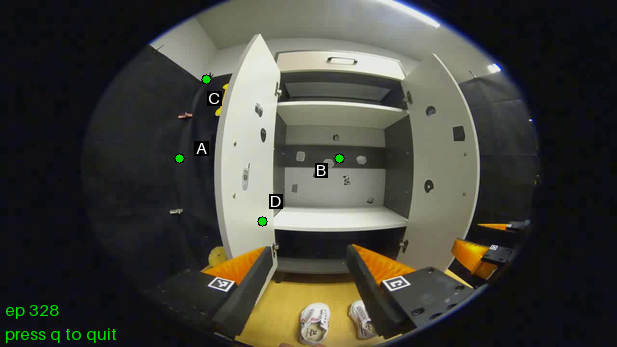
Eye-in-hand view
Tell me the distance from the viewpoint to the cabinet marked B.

68.2 cm

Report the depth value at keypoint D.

35.3 cm

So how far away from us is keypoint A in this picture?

72.1 cm

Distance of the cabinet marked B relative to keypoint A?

96.1 cm

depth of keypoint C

78.2 cm

